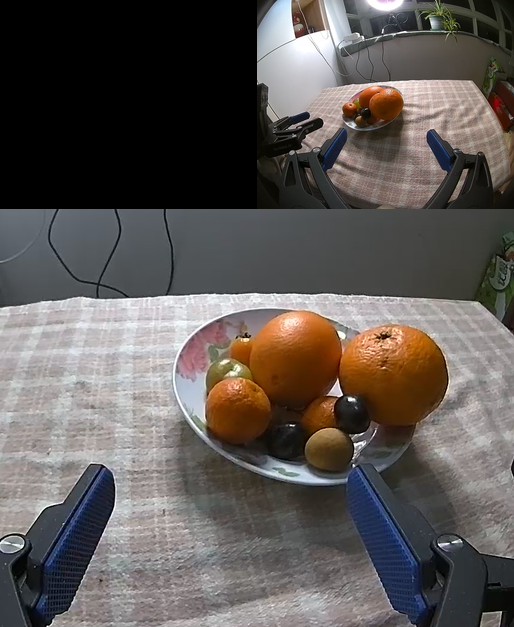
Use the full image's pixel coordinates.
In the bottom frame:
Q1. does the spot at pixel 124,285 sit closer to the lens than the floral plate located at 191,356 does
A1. no

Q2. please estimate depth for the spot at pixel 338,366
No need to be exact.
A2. 25 cm

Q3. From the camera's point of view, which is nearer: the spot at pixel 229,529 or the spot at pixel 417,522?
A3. the spot at pixel 417,522

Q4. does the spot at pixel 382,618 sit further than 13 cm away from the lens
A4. yes

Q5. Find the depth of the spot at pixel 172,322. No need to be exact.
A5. 34 cm

